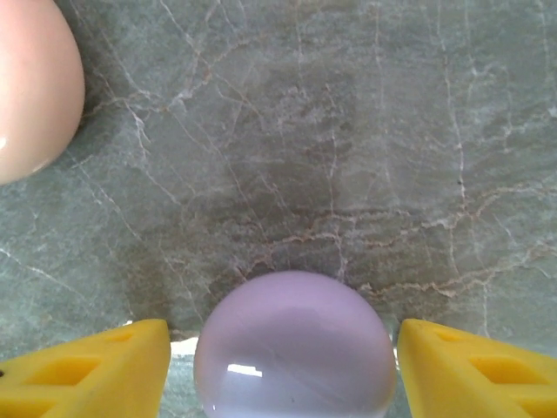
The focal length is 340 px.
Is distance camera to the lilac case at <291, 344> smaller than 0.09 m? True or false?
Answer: True
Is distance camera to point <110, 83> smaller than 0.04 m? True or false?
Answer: False
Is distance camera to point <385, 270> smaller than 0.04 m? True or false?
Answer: False
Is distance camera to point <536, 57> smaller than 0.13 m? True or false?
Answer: True
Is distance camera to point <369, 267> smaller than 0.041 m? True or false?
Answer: False
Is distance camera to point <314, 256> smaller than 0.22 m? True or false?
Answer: True
